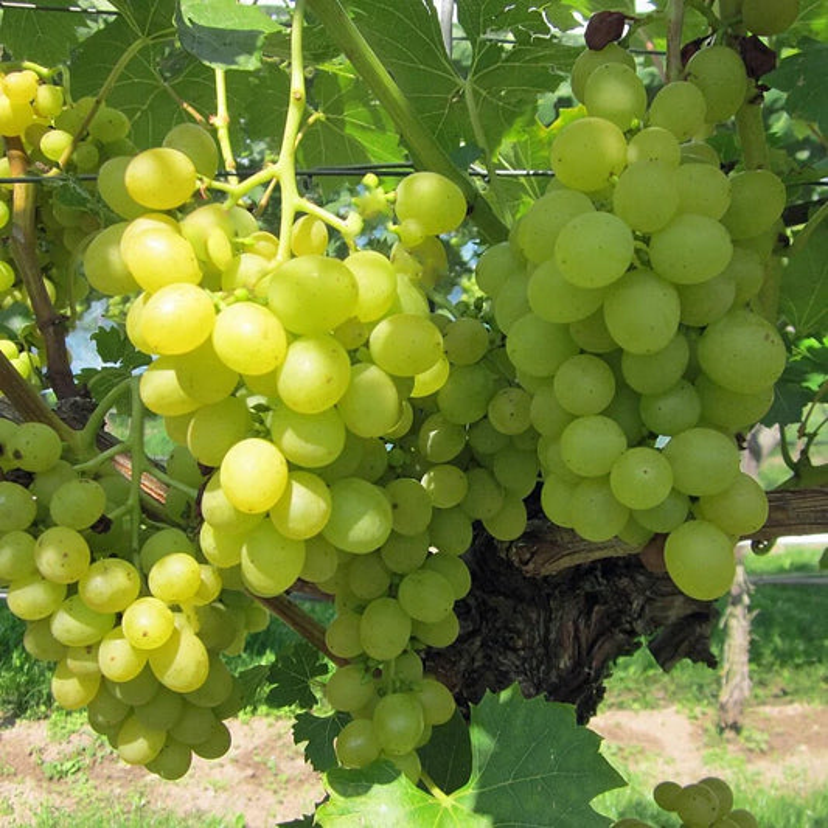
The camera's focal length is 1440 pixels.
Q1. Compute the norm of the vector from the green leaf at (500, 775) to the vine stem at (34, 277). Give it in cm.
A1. 27

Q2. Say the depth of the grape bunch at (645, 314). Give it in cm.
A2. 37

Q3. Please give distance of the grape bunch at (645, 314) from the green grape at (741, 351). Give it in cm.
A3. 3

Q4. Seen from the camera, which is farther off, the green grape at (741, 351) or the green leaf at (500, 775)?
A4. green leaf

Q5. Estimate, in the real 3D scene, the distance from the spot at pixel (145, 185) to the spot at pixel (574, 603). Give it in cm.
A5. 27

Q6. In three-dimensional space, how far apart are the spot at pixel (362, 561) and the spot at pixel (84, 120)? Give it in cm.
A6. 22

